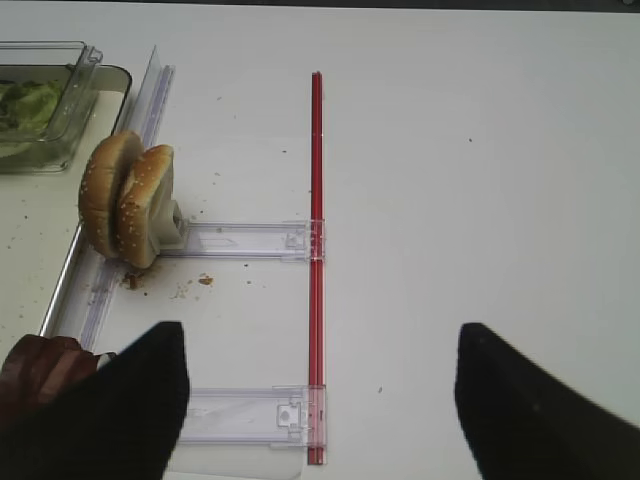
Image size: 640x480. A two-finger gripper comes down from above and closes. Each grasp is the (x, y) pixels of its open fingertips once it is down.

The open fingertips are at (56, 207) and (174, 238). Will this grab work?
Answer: Yes

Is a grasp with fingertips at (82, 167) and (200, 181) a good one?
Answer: Yes

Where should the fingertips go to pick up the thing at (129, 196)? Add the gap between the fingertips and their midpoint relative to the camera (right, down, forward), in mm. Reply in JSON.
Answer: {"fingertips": [[67, 209], [186, 175]], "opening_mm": 83, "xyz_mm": [-138, -24, 350]}

